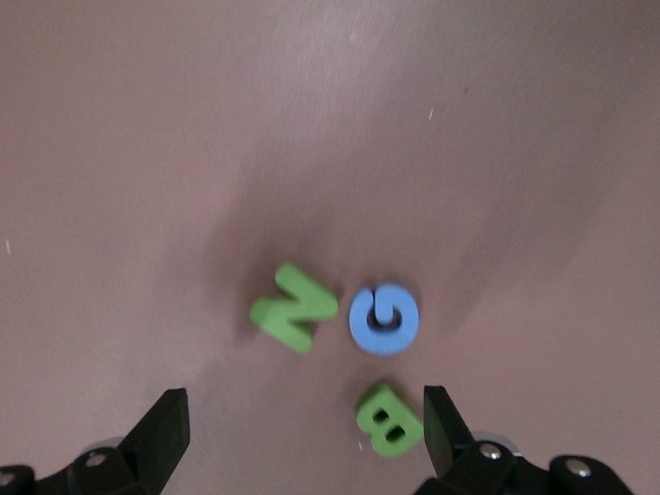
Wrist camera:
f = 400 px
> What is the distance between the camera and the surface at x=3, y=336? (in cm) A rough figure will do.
Around 18 centimeters.
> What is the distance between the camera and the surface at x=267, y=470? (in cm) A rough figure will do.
Around 20 centimeters.
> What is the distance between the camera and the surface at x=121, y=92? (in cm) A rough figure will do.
Around 17 centimeters.
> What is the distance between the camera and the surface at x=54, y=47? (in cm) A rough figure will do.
Around 16 centimeters.
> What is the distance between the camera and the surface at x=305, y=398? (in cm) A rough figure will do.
Around 19 centimeters.
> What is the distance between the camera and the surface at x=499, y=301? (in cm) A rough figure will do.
Around 18 centimeters.
